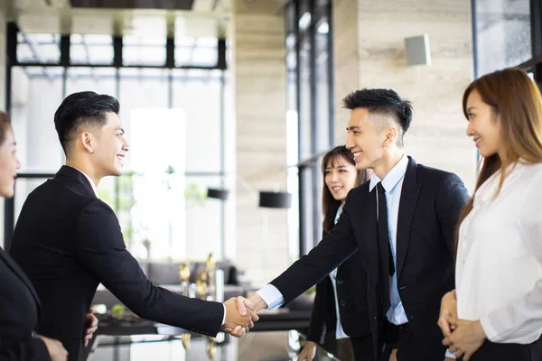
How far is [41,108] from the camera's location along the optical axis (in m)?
16.1

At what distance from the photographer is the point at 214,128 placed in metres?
16.8

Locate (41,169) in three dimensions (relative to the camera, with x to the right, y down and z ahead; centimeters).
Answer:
(-537, -26, 1599)

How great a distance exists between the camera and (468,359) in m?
2.20

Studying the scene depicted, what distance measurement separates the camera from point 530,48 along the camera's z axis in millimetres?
5160

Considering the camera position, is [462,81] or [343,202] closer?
[343,202]

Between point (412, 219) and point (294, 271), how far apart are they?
0.81m

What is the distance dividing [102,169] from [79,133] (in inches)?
6.6

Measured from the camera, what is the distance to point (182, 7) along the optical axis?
12.0m

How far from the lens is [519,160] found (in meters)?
2.16

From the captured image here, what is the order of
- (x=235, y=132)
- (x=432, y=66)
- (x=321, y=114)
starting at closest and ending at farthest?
(x=432, y=66), (x=321, y=114), (x=235, y=132)

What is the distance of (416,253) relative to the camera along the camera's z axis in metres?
2.77

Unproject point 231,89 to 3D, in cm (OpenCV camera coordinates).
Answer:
(-77, -178, 1345)

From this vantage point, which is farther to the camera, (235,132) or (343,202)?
(235,132)

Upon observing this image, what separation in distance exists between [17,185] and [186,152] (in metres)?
3.94

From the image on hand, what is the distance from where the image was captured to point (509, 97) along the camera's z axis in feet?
7.14

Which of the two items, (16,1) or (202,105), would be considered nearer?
(16,1)

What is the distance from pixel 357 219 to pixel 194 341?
4.43ft

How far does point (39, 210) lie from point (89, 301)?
1.23 feet

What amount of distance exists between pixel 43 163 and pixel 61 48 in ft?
9.02

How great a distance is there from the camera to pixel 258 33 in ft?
40.4

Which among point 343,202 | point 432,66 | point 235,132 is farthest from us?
point 235,132

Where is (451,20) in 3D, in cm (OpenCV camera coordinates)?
(174, -154, 659)
